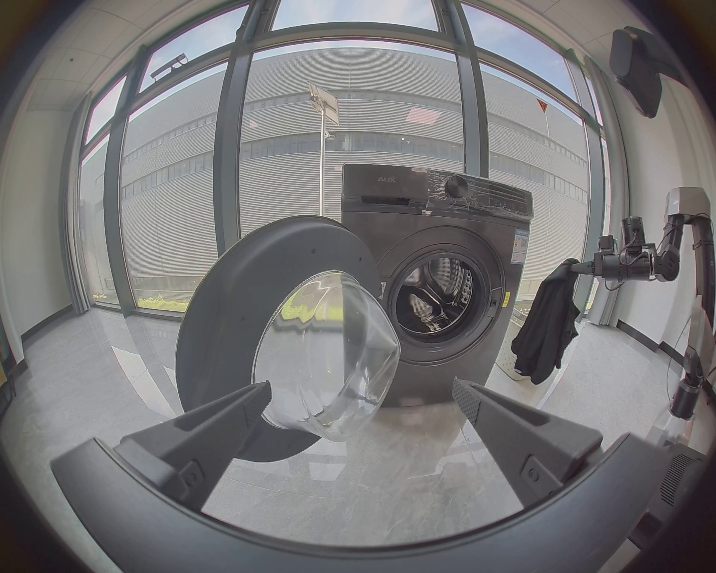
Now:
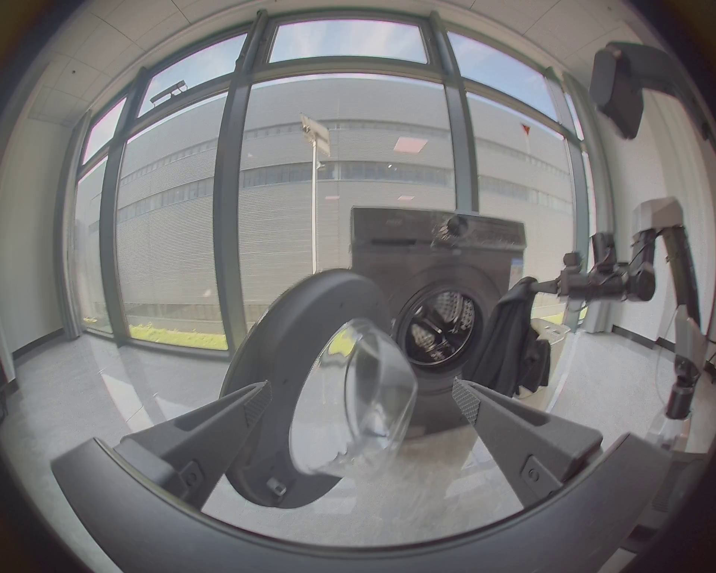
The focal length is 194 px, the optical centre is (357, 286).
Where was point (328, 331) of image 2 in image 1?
[299, 276]
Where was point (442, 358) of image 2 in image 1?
[438, 329]
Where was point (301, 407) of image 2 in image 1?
[264, 349]
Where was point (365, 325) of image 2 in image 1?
[344, 276]
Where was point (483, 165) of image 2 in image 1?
[496, 142]
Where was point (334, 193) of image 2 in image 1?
[339, 163]
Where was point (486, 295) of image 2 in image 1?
[486, 265]
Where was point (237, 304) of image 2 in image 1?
hidden
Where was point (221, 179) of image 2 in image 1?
[226, 150]
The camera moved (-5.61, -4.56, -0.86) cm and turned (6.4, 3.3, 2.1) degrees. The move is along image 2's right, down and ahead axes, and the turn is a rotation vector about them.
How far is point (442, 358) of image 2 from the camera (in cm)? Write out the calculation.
Match in image 1: (438, 329)
Lens distortion: too large to triangulate
Depth by eye ≈ 67.1 cm
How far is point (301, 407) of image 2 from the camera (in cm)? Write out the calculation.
Match in image 1: (264, 349)
Lens distortion: too large to triangulate
Depth by eye ≈ 21.7 cm
